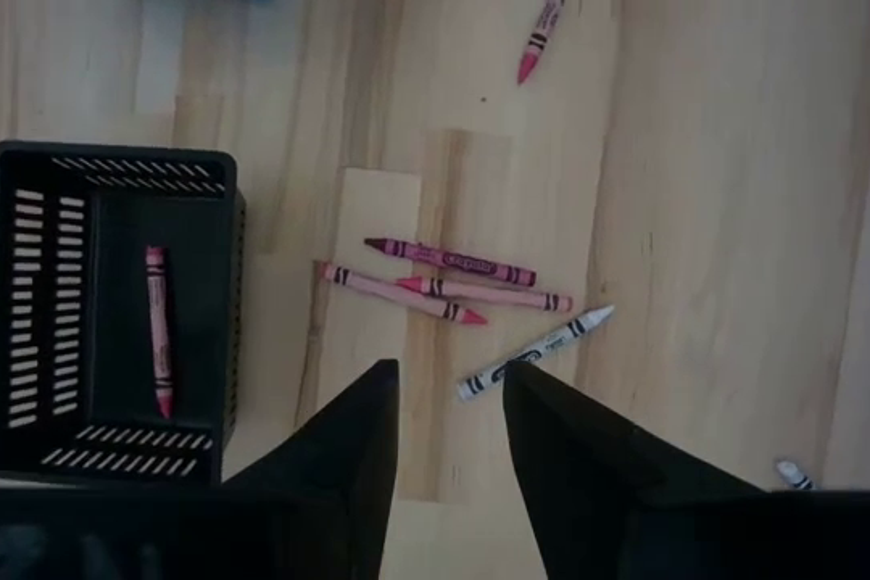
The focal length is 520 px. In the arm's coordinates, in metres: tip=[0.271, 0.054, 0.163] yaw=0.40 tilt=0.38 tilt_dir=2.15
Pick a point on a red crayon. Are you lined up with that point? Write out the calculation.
Red crayon: pixel (155, 252)
Going straight down, the gripper lands at: (456, 338)
Offset right in the picture ≈ -0.160 m
Offset up in the picture ≈ 0.046 m
Picture right, in the arm's axes = (cos(yaw), sin(yaw)) = (cos(0.40), sin(0.40)) = (0.921, 0.389)
Picture up, in the arm's axes = (-sin(yaw), cos(yaw)) = (-0.389, 0.921)
Move = offset right × picture right + offset up × picture up = -0.160 × (0.921, 0.389) + 0.046 × (-0.389, 0.921) = (-0.165, -0.020) m
Target = tip + move = (0.271, 0.054) + (-0.165, -0.020) = (0.106, 0.034) m
Distance to move = √((-0.165)² + (-0.020)²) = 0.166 m
Lined up (within 0.02 m)? 0.166 ≥ 0.02, so no
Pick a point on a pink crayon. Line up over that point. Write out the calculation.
Pink crayon: pixel (440, 289)
Going straight down, the gripper lands at: (456, 338)
Offset right in the picture ≈ -0.009 m
Offset up in the picture ≈ 0.025 m
Picture right, in the arm's axes = (cos(yaw), sin(yaw)) = (cos(0.40), sin(0.40)) = (0.921, 0.389)
Picture up, in the arm's axes = (-sin(yaw), cos(yaw)) = (-0.389, 0.921)
Move = offset right × picture right + offset up × picture up = -0.009 × (0.921, 0.389) + 0.025 × (-0.389, 0.921) = (-0.018, 0.020) m
Target = tip + move = (0.271, 0.054) + (-0.018, 0.020) = (0.253, 0.074) m
Distance to move = √((-0.018)² + 0.020²) = 0.027 m
Already lined up (within 0.02 m)? 0.027 ≥ 0.02, so no
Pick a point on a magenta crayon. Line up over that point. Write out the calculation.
Magenta crayon: pixel (416, 252)
Going straight down, the gripper lands at: (456, 338)
Offset right in the picture ≈ -0.021 m
Offset up in the picture ≈ 0.045 m
Picture right, in the arm's axes = (cos(yaw), sin(yaw)) = (cos(0.40), sin(0.40)) = (0.921, 0.389)
Picture up, in the arm's axes = (-sin(yaw), cos(yaw)) = (-0.389, 0.921)
Move = offset right × picture right + offset up × picture up = -0.021 × (0.921, 0.389) + 0.045 × (-0.389, 0.921) = (-0.037, 0.033) m
Target = tip + move = (0.271, 0.054) + (-0.037, 0.033) = (0.234, 0.087) m
Distance to move = √((-0.037)² + 0.033²) = 0.050 m
Already lined up (within 0.02 m)? 0.050 ≥ 0.02, so no
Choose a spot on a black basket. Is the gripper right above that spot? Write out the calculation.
Black basket: pixel (94, 202)
Going straight down, the gripper lands at: (456, 338)
Offset right in the picture ≈ -0.196 m
Offset up in the picture ≈ 0.073 m
Picture right, in the arm's axes = (cos(yaw), sin(yaw)) = (cos(0.40), sin(0.40)) = (0.921, 0.389)
Picture up, in the arm's axes = (-sin(yaw), cos(yaw)) = (-0.389, 0.921)
Move = offset right × picture right + offset up × picture up = -0.196 × (0.921, 0.389) + 0.073 × (-0.389, 0.921) = (-0.209, -0.009) m
Target = tip + move = (0.271, 0.054) + (-0.209, -0.009) = (0.062, 0.045) m
Distance to move = √((-0.209)² + (-0.009)²) = 0.209 m
Lined up (within 0.02 m)? 0.209 ≥ 0.02, so no
